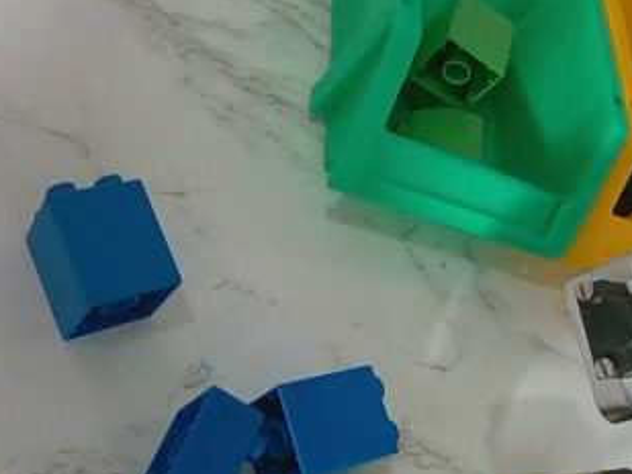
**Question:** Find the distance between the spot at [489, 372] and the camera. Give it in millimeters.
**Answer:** Approx. 348 millimeters

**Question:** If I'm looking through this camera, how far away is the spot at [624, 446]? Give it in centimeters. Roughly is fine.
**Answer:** Approx. 37 centimeters

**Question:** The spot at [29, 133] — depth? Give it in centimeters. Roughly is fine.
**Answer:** Approx. 29 centimeters

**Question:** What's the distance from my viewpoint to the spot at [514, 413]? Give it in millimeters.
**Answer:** Approx. 344 millimeters

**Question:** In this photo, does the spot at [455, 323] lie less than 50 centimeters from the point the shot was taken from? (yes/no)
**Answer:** Yes

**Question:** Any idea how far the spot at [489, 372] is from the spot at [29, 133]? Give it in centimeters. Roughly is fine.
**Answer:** Approx. 21 centimeters

